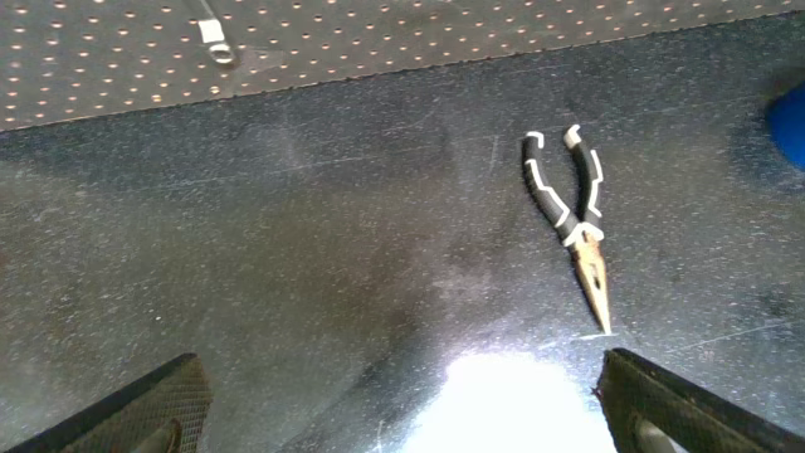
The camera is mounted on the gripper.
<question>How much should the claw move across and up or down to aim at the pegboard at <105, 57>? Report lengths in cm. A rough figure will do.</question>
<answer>left 24, up 5</answer>
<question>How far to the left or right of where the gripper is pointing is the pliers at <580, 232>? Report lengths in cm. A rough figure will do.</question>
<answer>right 13</answer>
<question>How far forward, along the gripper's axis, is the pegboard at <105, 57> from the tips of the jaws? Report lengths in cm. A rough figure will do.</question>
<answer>26</answer>
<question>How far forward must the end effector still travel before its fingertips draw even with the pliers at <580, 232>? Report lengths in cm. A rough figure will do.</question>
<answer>21</answer>
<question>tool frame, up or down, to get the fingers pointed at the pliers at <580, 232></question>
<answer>down</answer>
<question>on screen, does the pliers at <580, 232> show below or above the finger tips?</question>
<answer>above</answer>
